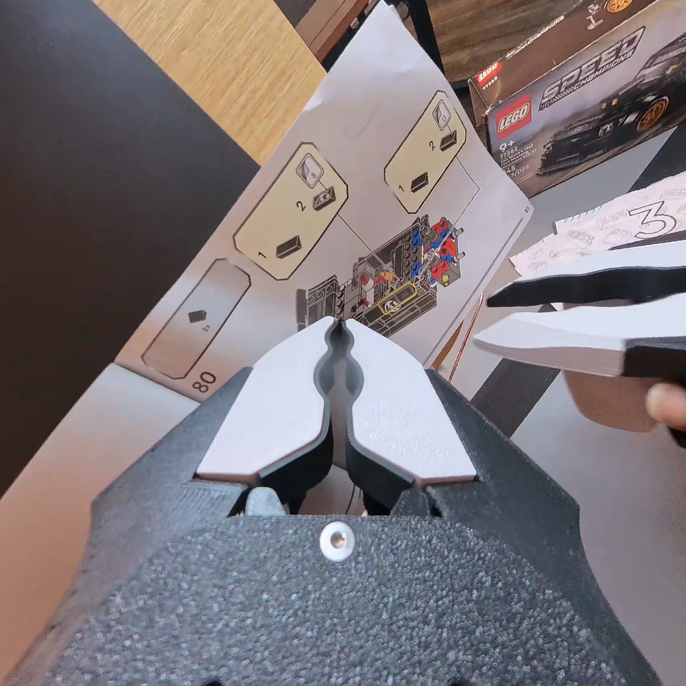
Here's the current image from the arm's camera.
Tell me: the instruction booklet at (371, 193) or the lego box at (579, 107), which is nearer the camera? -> The instruction booklet.
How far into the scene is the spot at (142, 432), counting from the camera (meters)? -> 0.10 meters.
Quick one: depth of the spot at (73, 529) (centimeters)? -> 9 centimeters.
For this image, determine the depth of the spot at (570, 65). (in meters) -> 0.24 meters.
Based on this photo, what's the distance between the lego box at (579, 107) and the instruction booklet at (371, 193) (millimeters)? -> 297 millimeters.
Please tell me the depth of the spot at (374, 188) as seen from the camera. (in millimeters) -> 130 millimeters.
